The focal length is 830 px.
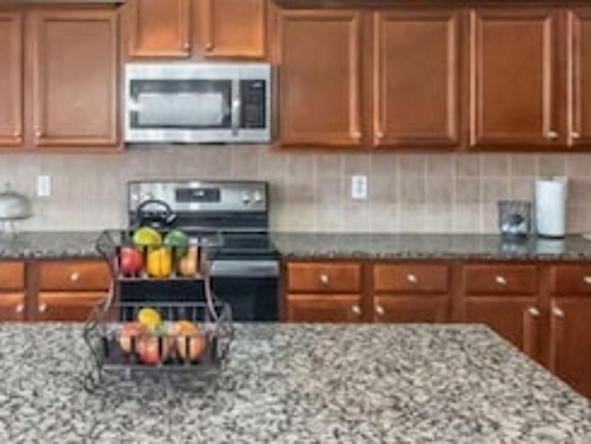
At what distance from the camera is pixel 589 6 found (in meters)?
4.31

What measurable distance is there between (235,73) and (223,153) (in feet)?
1.83

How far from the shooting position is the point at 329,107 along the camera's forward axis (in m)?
4.23

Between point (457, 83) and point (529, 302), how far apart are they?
1.11 metres

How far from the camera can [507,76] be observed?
4311 millimetres

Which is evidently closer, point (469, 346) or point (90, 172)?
point (469, 346)

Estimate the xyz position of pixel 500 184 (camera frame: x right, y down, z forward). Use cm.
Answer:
(109, -22, 471)

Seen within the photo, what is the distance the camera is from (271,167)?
4.52 metres

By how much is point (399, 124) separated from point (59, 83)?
1737mm

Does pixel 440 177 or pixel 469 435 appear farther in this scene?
pixel 440 177

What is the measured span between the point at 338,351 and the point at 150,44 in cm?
224

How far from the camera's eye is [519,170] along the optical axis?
15.4ft

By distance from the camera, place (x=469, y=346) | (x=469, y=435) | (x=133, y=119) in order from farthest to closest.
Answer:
(x=133, y=119)
(x=469, y=346)
(x=469, y=435)

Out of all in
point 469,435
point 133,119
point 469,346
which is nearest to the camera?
point 469,435

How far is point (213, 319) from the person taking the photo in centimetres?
207

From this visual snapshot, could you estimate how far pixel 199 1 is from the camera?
13.3 feet

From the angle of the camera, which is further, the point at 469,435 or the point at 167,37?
the point at 167,37

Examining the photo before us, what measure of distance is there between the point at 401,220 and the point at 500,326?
0.79 m

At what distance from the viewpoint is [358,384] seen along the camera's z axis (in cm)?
207

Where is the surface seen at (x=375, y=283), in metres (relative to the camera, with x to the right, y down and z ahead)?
(0.36, 0.28, 4.10)

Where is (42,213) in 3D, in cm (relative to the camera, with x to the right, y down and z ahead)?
(-138, -4, 441)

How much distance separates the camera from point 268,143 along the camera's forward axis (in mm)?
4260

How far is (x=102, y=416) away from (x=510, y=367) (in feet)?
3.52
